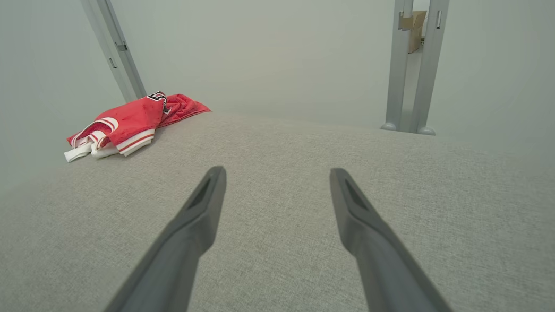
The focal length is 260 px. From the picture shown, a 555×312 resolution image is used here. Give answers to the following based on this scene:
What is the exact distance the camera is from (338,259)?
0.22 meters

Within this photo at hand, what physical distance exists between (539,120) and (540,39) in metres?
0.17

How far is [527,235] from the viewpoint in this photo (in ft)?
0.72

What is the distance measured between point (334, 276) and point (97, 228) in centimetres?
27.5

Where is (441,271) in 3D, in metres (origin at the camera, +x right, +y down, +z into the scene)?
(0.127, 0.089, 0.204)

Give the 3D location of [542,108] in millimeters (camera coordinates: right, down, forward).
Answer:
(544, -98, 531)

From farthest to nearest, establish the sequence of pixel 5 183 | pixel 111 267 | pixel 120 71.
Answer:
pixel 120 71, pixel 5 183, pixel 111 267

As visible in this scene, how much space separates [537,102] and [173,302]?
0.74m

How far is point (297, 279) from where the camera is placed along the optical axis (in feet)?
0.70

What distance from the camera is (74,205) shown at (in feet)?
1.13

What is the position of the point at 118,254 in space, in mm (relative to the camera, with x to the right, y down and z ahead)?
(-166, 103, 263)

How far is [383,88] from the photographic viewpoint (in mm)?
661

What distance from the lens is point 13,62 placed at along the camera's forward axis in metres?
0.67

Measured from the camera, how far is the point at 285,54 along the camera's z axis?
72.9 centimetres

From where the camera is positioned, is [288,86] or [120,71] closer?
[288,86]

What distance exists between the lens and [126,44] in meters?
0.99

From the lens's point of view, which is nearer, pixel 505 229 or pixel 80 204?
pixel 505 229

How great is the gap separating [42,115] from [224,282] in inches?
35.05

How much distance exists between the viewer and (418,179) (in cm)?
29.6

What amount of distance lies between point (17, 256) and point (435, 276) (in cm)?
44.2

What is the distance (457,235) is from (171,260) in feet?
0.81

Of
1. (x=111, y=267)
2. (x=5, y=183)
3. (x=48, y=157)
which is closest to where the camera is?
(x=111, y=267)

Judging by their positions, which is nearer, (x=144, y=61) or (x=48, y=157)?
(x=48, y=157)
